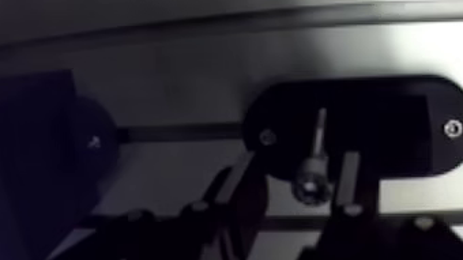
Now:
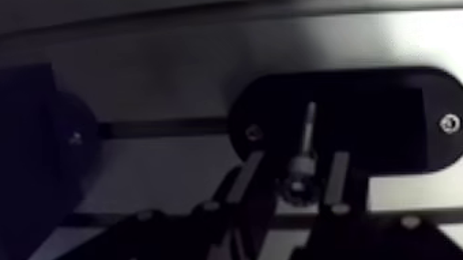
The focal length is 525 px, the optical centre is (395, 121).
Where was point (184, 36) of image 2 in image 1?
[201, 45]
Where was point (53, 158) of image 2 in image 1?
[72, 161]
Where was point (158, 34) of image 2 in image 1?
[176, 43]
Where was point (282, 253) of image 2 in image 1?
[290, 254]
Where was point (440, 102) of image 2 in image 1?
[444, 109]
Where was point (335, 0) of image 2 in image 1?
[343, 12]
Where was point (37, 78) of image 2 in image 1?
[58, 84]
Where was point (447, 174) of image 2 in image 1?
[452, 177]
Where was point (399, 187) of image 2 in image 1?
[407, 189]
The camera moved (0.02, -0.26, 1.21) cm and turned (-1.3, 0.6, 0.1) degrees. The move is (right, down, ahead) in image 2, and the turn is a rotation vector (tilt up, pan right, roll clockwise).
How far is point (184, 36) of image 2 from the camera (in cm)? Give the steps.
Match in image 1: (201, 45)
Lens distortion: too large to triangulate
Depth by eye ~ 20.9 cm
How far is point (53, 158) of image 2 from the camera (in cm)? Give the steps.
Match in image 1: (72, 161)
Lens distortion: too large to triangulate
Depth by eye ~ 21.1 cm
